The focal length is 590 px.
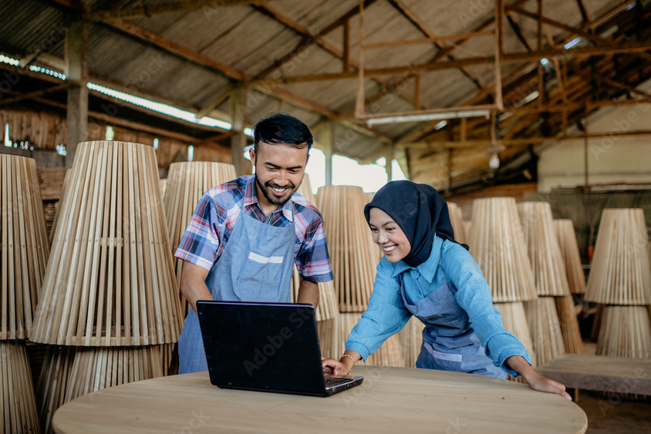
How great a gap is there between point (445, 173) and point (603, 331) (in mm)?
11332

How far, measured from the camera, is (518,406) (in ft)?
5.06

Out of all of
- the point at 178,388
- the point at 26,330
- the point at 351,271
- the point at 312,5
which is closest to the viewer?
the point at 178,388

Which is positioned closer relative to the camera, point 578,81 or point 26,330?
point 26,330

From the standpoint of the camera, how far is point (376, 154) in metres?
15.0

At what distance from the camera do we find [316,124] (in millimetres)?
12481

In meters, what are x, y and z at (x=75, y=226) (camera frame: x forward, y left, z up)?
(2.29, 0.97, -0.04)

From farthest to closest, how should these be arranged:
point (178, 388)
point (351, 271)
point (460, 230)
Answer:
1. point (460, 230)
2. point (351, 271)
3. point (178, 388)

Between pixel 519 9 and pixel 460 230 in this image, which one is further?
pixel 519 9

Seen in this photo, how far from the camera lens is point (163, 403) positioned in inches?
61.2

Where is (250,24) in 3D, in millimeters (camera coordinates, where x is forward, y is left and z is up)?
(8757, 1107, 2837)

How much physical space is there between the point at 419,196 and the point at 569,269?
5049 mm

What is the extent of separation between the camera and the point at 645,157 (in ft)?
52.4

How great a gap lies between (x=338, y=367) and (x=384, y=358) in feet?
6.50

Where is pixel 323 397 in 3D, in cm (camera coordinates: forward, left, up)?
(162, 1, -50)

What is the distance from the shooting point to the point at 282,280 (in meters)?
2.38

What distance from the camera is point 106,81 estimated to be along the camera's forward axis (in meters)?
8.10

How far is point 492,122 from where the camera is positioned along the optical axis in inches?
495

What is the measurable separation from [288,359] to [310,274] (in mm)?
952

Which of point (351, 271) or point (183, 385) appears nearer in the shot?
point (183, 385)

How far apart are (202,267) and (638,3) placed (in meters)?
12.1

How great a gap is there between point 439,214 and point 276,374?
2.94 ft

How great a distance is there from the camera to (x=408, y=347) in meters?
4.72
